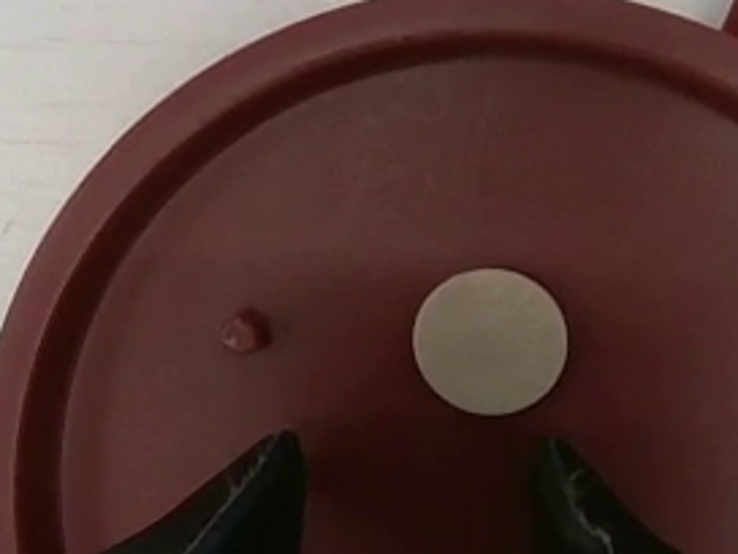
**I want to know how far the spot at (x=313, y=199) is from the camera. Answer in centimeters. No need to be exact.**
15 cm.

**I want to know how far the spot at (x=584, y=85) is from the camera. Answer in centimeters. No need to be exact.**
14 cm.

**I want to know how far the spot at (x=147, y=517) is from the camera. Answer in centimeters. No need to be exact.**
16 cm.

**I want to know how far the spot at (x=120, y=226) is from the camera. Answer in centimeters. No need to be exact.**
15 cm.

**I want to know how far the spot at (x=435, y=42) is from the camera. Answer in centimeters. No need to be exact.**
14 cm.

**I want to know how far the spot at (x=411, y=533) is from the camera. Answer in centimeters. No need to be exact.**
15 cm.

